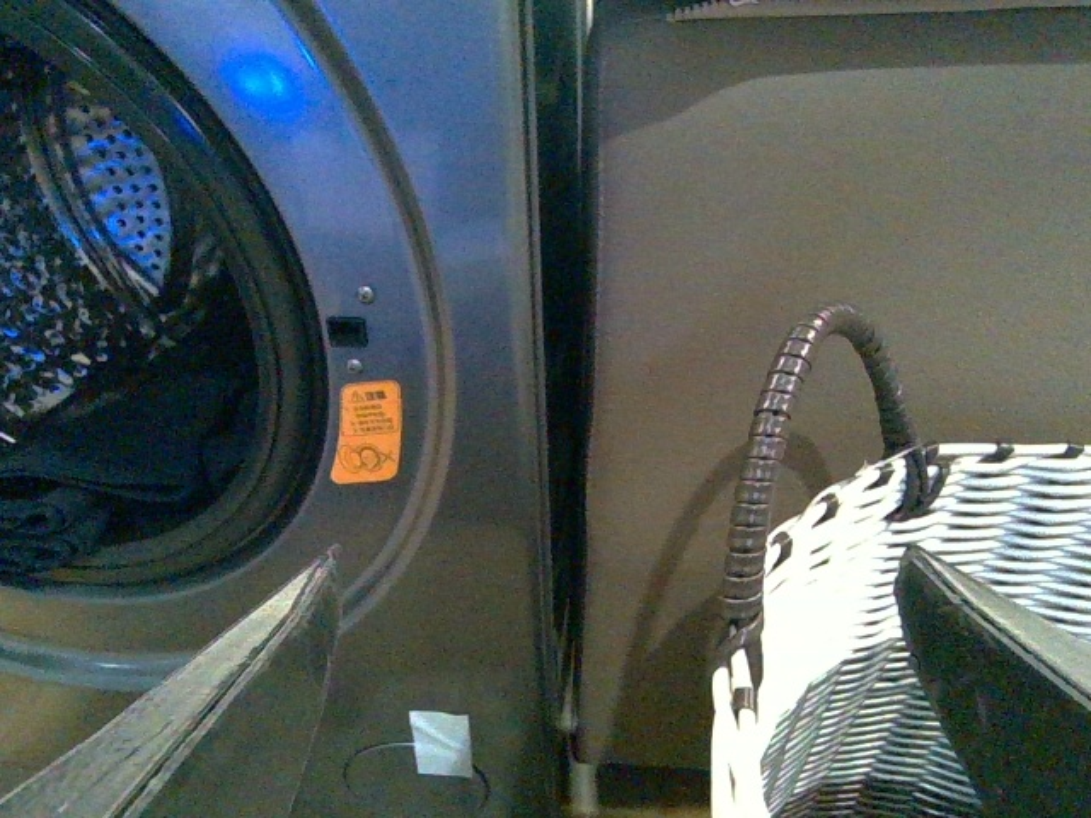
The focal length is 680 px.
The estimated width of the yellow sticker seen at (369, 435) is 3.3cm.
